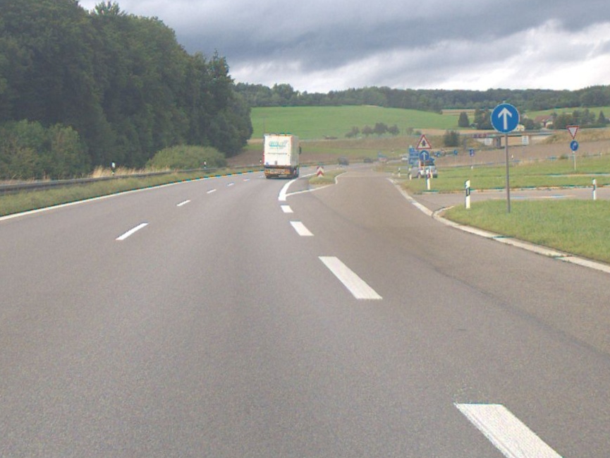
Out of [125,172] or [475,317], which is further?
[125,172]

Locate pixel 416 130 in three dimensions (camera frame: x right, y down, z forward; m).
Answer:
(7.49, -6.31, 76.96)

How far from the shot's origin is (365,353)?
30.9 ft

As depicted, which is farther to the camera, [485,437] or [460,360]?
[460,360]

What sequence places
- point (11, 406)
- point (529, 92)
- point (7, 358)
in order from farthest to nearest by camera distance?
point (529, 92), point (7, 358), point (11, 406)

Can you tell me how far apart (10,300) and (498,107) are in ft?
66.0

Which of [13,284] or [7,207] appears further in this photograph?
[7,207]

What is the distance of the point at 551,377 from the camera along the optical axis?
8.42 meters

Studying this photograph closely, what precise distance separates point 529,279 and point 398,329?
5276mm

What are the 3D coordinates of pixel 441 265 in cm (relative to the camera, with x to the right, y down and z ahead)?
(207, 52, 1745)

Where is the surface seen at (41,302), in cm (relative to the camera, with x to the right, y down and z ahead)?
(-283, 75, 1218)

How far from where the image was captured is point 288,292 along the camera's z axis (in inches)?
537

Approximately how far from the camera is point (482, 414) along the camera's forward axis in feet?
23.5

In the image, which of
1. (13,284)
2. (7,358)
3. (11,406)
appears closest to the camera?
(11,406)

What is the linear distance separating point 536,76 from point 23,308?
21.1m

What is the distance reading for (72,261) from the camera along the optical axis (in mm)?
17110

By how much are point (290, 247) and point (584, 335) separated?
35.7 feet

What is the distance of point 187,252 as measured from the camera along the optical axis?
19169 mm

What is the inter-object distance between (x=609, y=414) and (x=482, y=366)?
64.6 inches

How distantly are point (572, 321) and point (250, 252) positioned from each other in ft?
29.1

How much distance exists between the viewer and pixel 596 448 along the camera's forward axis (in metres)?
6.35

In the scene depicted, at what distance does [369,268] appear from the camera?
1677cm

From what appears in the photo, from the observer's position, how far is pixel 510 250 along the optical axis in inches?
796
